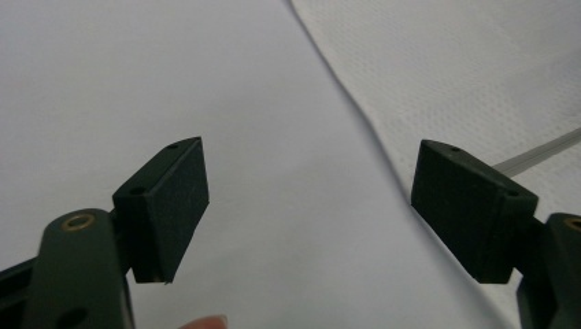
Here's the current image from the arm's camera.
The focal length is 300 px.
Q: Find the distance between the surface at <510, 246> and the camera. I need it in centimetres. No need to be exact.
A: It's roughly 8 cm from the lens.
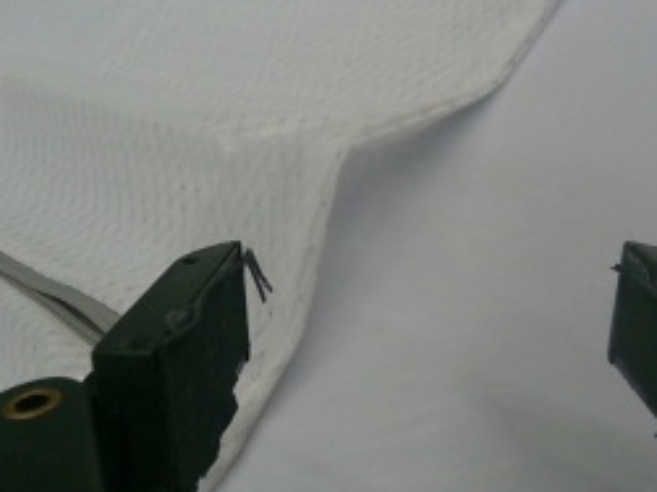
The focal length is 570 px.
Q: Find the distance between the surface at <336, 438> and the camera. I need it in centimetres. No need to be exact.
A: It's roughly 15 cm from the lens.
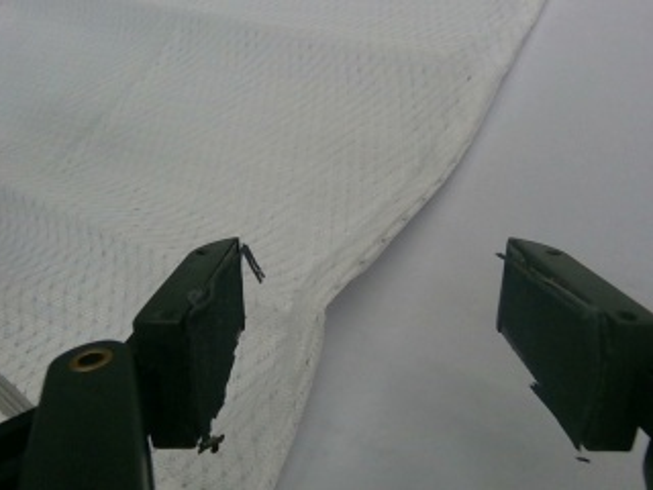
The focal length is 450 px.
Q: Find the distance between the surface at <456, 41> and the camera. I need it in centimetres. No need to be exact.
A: It's roughly 23 cm from the lens.
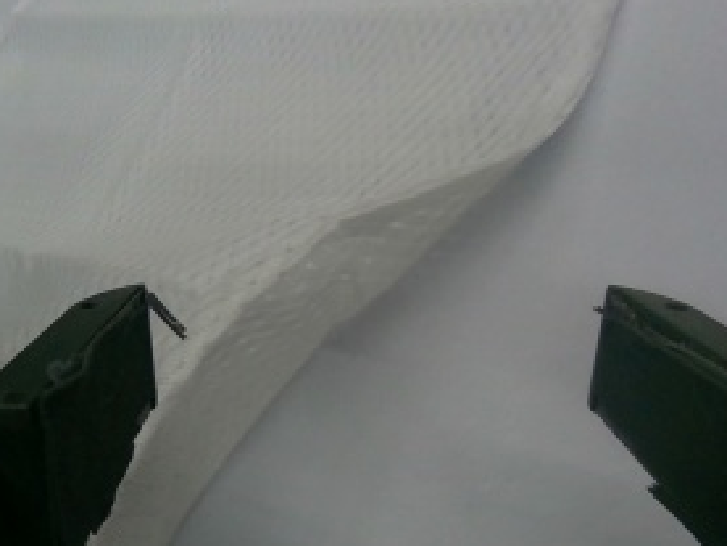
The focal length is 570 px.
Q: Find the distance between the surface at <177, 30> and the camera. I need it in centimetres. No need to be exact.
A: It's roughly 31 cm from the lens.
